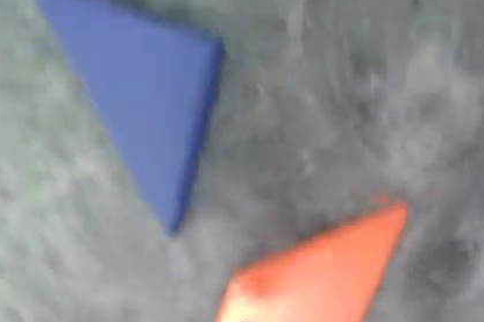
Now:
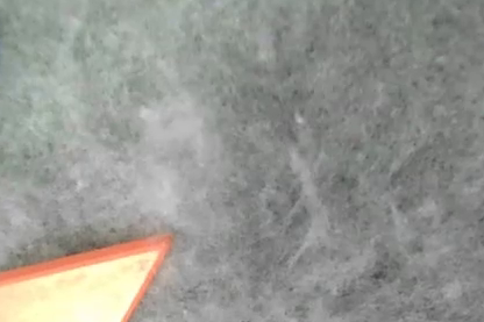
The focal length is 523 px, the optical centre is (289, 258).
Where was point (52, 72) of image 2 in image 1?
[276, 62]
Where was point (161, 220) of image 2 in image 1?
[390, 189]
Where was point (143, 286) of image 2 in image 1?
[385, 256]
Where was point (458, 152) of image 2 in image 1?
out of view
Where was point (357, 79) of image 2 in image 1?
out of view
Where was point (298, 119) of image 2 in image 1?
out of view
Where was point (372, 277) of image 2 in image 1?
out of view
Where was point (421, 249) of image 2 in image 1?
out of view
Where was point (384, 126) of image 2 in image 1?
out of view
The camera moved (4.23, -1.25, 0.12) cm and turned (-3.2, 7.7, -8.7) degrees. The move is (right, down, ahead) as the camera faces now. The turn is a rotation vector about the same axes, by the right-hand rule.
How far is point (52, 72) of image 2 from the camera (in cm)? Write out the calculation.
In image 1: (276, 62)
Lens distortion: small
Without the rotation = (276, 62) rotated by (3.2, -7.7, 8.7) degrees = (237, 21)
Shift in x = 237 − 52 = 185 px
Pixels from centre = 237 − 289 = -52 px
Depth = (focal length × move right − pixels from centre × move ahead) ÷ shift = (523 × 4.23 − (-52) × 0.12) ÷ 185 = (2212.29 − (-6.24)) ÷ 185 = 2218.53 ÷ 185 = 12.0 cm
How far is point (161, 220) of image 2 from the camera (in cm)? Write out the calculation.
In image 1: (390, 189)
Lens distortion: small
Without the rotation = (390, 189) rotated by (3.2, -7.7, 8.7) degrees = (331, 171)
Shift in x = 331 − 161 = 170 px
Pixels from centre = 331 − 289 = 42 px
Depth = (focal length × move right − pixels from centre × move ahead) ÷ shift = (523 × 4.23 − 42 × 0.12) ÷ 170 = (2212.29 − 5.04) ÷ 170 = 2207.25 ÷ 170 = 13.0 cm
